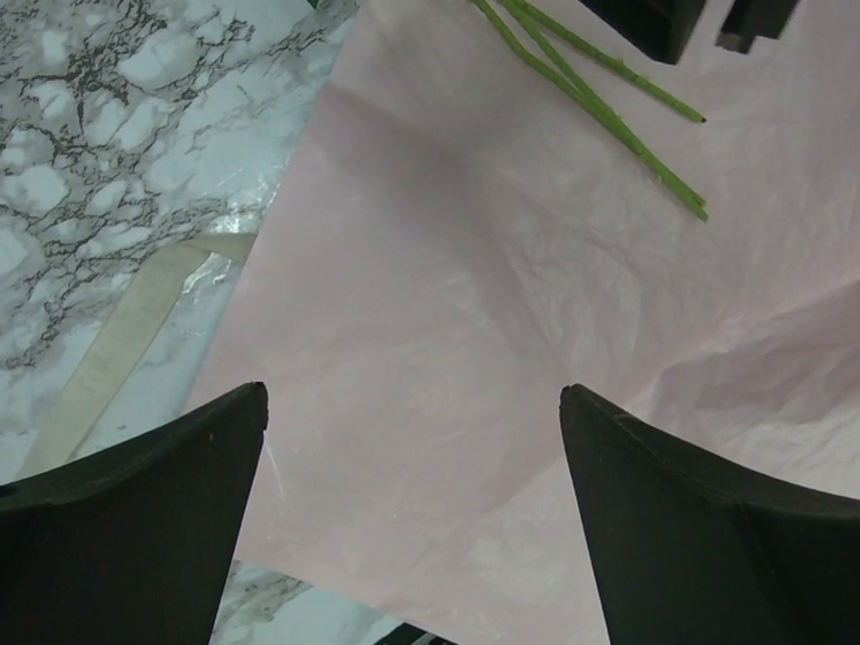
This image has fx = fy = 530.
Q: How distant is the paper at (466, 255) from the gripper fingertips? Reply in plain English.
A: roughly 17.9 centimetres
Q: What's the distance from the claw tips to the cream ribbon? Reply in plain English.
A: The gap is 21.8 centimetres.
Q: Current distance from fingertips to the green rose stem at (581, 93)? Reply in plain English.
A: Around 22.9 centimetres to the green rose stem at (581, 93).
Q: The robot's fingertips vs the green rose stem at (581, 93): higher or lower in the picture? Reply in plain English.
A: The robot's fingertips are lower in the picture.
